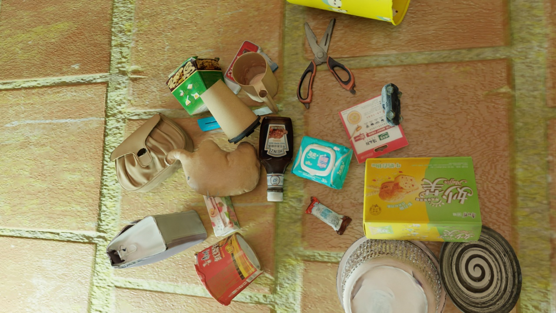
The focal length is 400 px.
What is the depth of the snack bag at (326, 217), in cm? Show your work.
Edges: (309, 204), (347, 227)
Actual size ≈ 9.8 cm
Apparent size = √((347 - 309)² + (227 - 204)²) = 44 px
Depth = focal length · actual size / apparent size = 400 · 9.8 / 44 = 89.1 cm
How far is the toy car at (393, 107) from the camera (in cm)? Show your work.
Edges: (391, 83), (392, 125)
Actual size ≈ 8.9 cm
Apparent size = √((392 - 391)² + (125 - 83)²) = 42 px
Depth = focal length · actual size / apparent size = 400 · 8.9 / 42 = 84.8 cm
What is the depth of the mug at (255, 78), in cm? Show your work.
Edges: (236, 60), (278, 110)
Actual size ≈ 15.2 cm
Apparent size = √((278 - 236)² + (110 - 60)²) = 65 px
Depth = focal length · actual size / apparent size = 400 · 15.2 / 65 = 93.5 cm
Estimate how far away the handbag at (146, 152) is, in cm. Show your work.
Edges: (119, 183), (183, 129)
Actual size ≈ 21.0 cm
Apparent size = √((183 - 119)² + (183 - 129)²) = 84 px
Depth = focal length · actual size / apparent size = 400 · 21.0 / 84 = 100.0 cm
